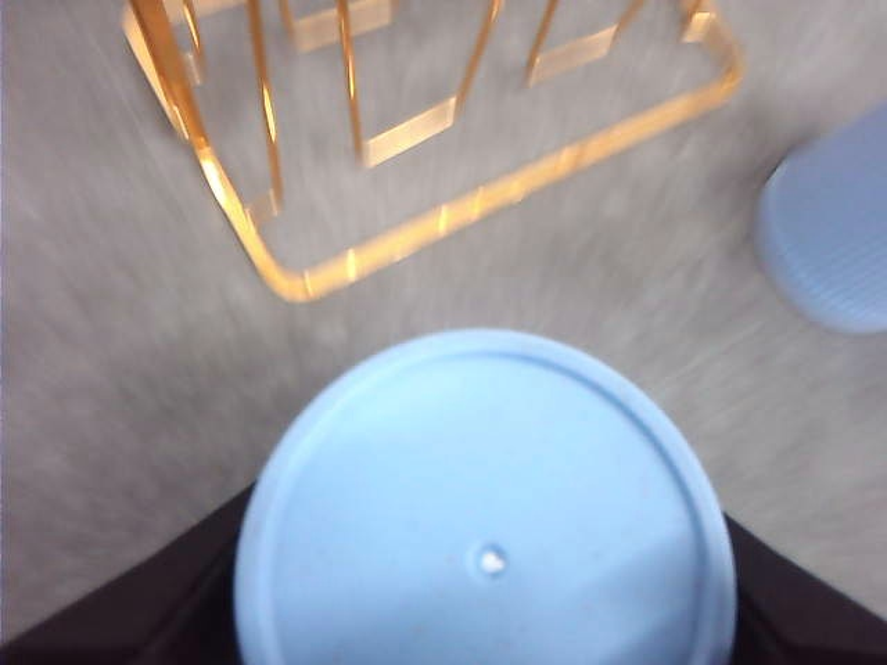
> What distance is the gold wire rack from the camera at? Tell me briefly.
Estimated at 18.3 cm.
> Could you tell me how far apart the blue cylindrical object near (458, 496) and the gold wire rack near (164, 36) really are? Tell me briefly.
Roughly 16.9 cm in a straight line.
